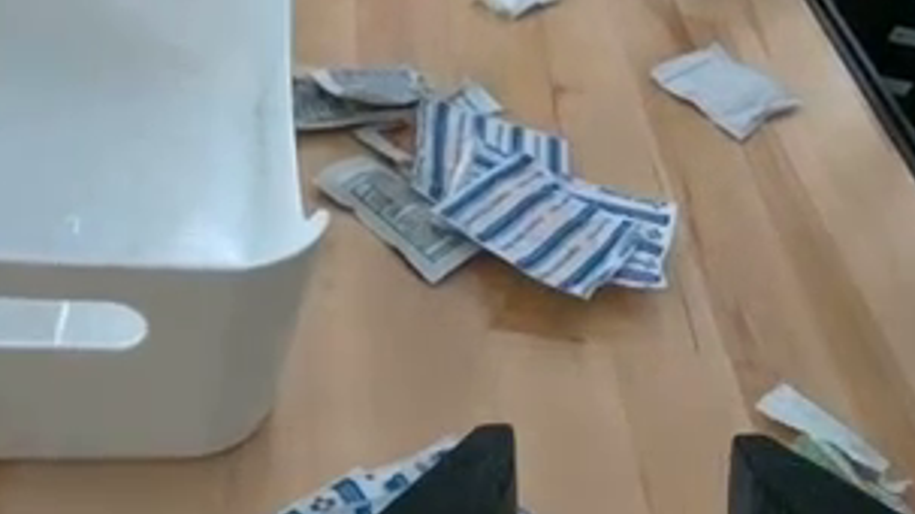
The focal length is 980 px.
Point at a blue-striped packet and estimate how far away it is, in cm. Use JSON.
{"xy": [514, 207], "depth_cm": 36.3}
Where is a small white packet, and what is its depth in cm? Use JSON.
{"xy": [508, 1], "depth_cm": 48.7}
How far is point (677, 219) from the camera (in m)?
0.403
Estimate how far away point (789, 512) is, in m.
0.086
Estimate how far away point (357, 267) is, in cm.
33.3
